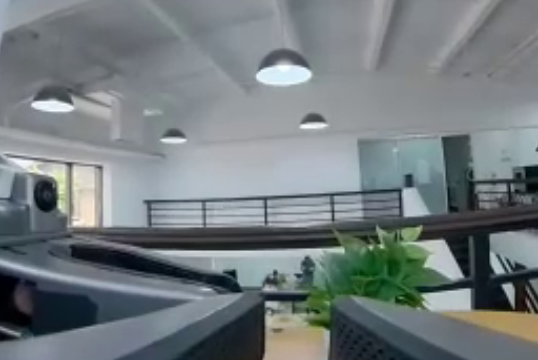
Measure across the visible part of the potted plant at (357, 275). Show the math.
Actual span ~ 20.4 cm
Edge pixels: (313, 284), (425, 262)
Span in the image = sqrt((425 - 313)**2 + (284 - 262)**2) = 114 px
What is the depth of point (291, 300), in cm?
98.3
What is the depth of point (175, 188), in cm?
643.1
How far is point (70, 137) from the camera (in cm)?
461.2
